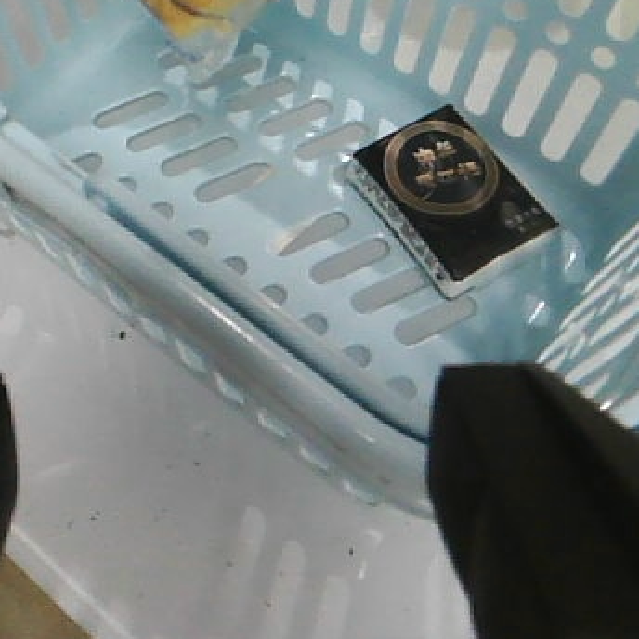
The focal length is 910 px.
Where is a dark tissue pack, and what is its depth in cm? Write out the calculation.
Position in the image: (433, 181)
Opposite edges: (396, 133), (500, 259)
Size in the image = √((500 − 396)² + (259 − 133)²) = 163 px
True size ≈ 7.0 cm
Distance = focal length × true size / size in the image = 910 × 7.0 / 163 = 39.1 cm
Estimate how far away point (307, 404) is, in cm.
19.1
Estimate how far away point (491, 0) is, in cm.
36.6
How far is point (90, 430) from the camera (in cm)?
37.8
